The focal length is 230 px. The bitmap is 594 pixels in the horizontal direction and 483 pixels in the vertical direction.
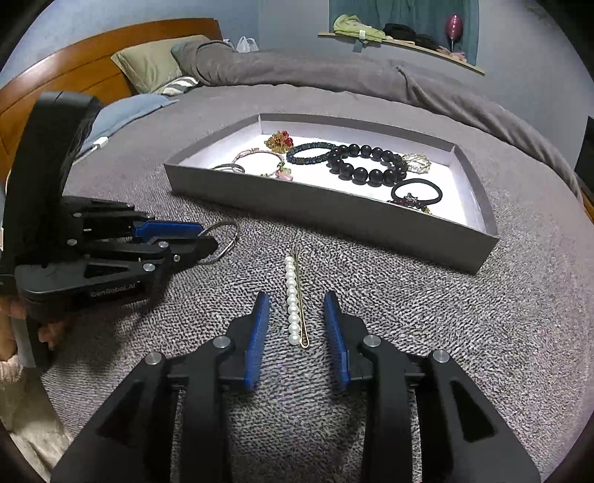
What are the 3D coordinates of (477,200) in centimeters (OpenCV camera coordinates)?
(16.5, -3.9, 15.4)

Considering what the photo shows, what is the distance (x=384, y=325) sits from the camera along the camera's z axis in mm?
108

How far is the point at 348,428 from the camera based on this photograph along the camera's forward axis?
0.075m

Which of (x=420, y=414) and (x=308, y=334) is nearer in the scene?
(x=420, y=414)

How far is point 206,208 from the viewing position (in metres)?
0.190

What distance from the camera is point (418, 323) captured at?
0.106 metres

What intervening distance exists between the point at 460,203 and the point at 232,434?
0.263 m

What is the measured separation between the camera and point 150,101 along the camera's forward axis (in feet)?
2.000

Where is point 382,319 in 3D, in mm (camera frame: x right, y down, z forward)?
(47, 40, 110)

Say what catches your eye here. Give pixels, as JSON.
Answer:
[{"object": "thin silver wire bangle", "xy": [224, 238]}]

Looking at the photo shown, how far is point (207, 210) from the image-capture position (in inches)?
7.37

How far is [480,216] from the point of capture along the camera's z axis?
142 mm

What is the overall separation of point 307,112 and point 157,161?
11.93 inches

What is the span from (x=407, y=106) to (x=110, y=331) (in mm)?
768

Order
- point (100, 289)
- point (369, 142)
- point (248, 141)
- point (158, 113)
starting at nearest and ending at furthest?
point (100, 289) → point (369, 142) → point (248, 141) → point (158, 113)

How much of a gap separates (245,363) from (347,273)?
0.271 ft

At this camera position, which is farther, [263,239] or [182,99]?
[182,99]

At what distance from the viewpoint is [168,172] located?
198mm
